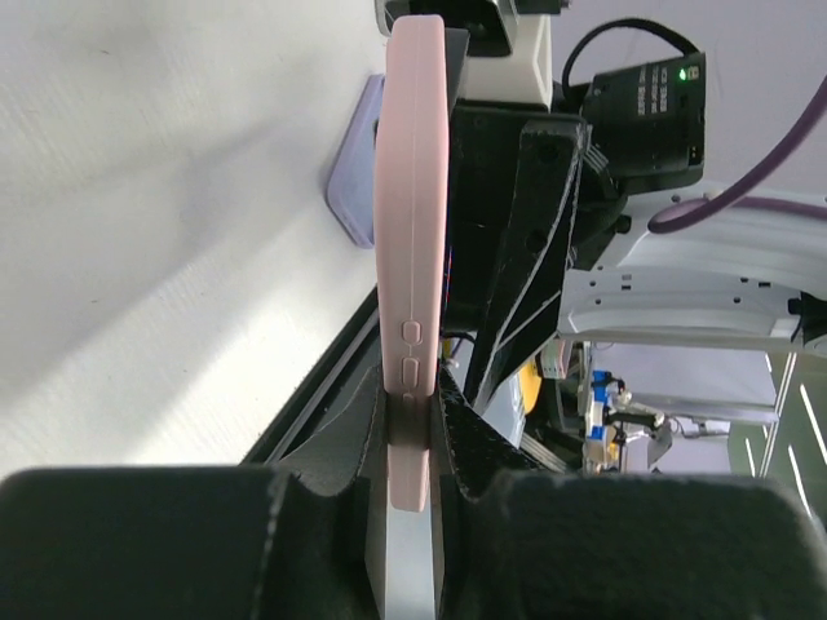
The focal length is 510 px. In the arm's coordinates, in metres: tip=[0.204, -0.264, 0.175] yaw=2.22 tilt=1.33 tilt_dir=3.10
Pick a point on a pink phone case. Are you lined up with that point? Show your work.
Pink phone case: at (411, 136)
Spot straight below the gripper: (51, 354)
Offset right in the image ≈ -0.055 m (measured in the arm's xy plane; from this camera angle, the point appears right of the landing spot)
Offset up in the image ≈ 0.050 m
Image right, in the arm's axes = (cos(yaw), sin(yaw)) = (cos(2.22), sin(2.22)) = (-0.605, 0.797)
Image up, in the arm's axes = (-sin(yaw), cos(yaw)) = (-0.797, -0.605)
Move = offset right × image right + offset up × image up = -0.055 × (-0.605, 0.797) + 0.050 × (-0.797, -0.605) = (-0.007, -0.074) m
New position = tip + move = (0.204, -0.264) + (-0.007, -0.074) = (0.197, -0.338) m
Distance to move = √((-0.007)² + (-0.074)²) = 0.074 m
Lined up (within 0.02 m)? 0.074 ≥ 0.02, so no
